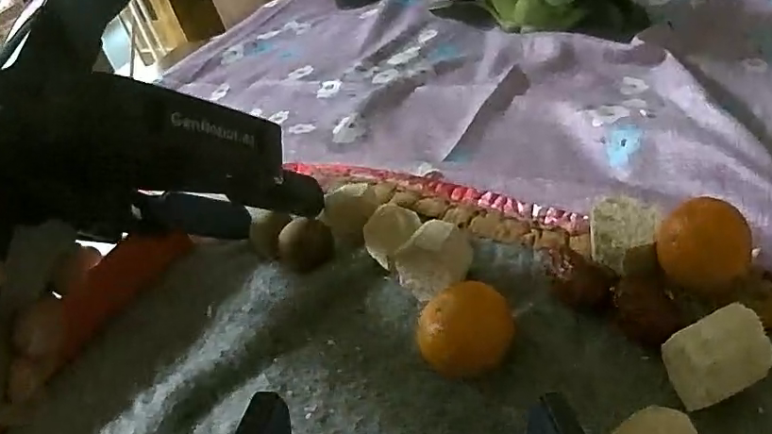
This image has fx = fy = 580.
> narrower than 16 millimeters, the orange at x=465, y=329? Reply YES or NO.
NO
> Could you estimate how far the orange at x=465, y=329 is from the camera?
187 millimeters
